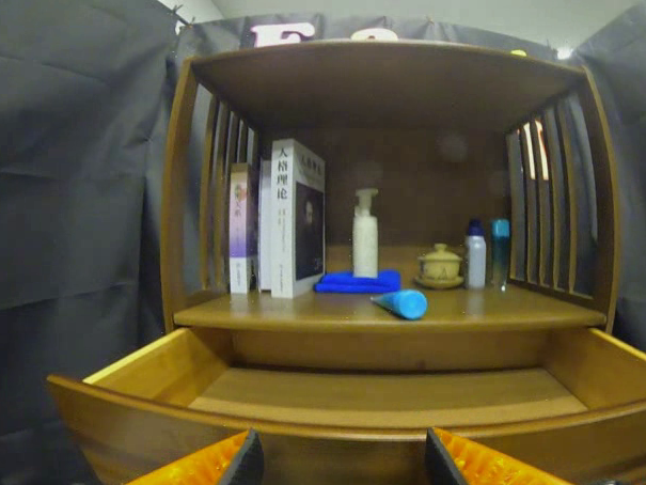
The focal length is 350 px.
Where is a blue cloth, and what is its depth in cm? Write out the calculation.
Location: (339, 282)
Edges: (318, 282), (400, 282)
Size in the image = 400 - 318 = 82 px
True size ≈ 13.6 cm
Distance = focal length * true size / size in the image = 350 * 13.6 / 82 = 58.0 cm
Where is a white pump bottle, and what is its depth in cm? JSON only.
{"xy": [362, 223], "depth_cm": 61.0}
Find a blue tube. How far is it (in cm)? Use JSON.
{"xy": [405, 303], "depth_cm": 37.7}
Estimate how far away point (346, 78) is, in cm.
43.8
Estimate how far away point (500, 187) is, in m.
0.674
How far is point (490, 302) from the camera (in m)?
0.462
